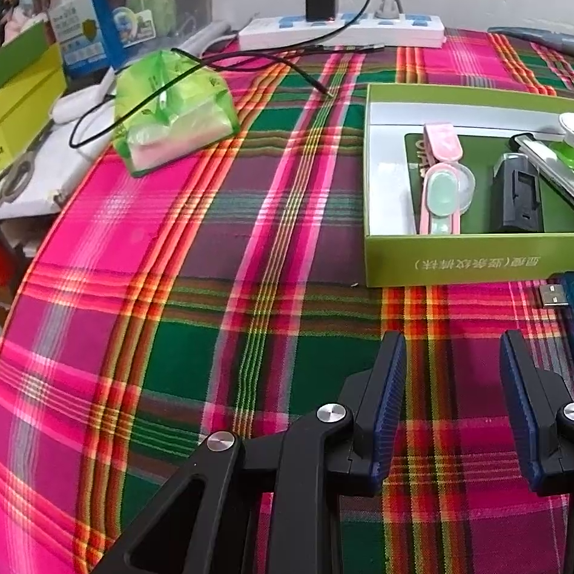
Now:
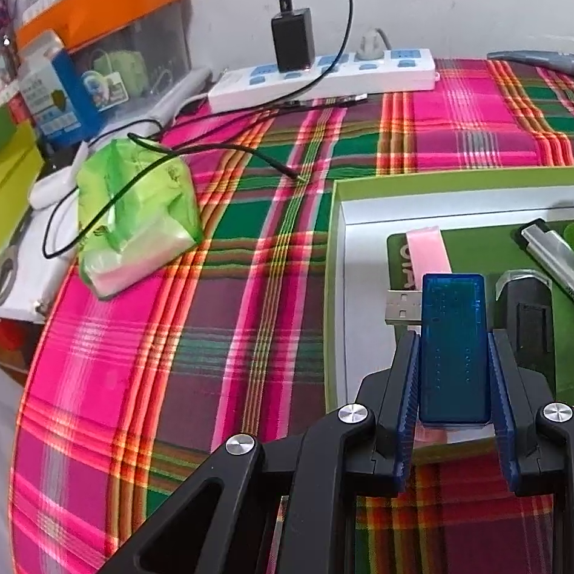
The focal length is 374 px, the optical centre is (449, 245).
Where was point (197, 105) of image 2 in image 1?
[225, 44]
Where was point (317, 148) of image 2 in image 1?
[342, 77]
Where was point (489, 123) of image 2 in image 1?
[488, 75]
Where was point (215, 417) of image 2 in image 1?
[243, 252]
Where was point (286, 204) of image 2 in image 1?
[317, 111]
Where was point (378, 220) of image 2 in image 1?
[396, 123]
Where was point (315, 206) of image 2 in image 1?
[343, 112]
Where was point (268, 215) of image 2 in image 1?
[300, 116]
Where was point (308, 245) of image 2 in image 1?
[337, 135]
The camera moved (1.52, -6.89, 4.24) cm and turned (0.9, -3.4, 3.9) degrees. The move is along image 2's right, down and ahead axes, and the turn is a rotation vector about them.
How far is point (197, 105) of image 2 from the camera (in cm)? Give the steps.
In image 1: (225, 44)
Lens distortion: too large to triangulate
Depth by eye ~ 35.8 cm
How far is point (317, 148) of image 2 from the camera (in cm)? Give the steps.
In image 1: (342, 77)
Lens distortion: too large to triangulate
Depth by eye ~ 29.0 cm
